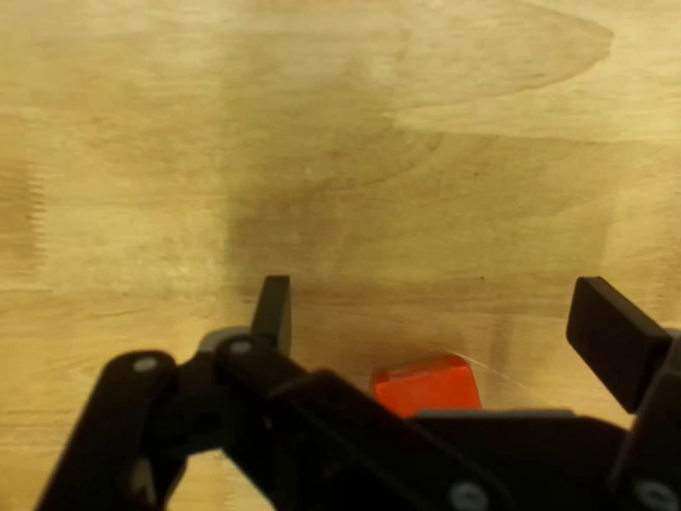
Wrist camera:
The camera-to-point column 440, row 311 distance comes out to 22.6 centimetres.
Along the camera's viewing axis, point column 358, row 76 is 20.5 centimetres out.
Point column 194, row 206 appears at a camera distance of 21.4 centimetres.
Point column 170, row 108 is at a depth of 20.5 centimetres.
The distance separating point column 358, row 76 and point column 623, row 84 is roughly 10.6 centimetres.
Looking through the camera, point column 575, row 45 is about 20.5 centimetres away.
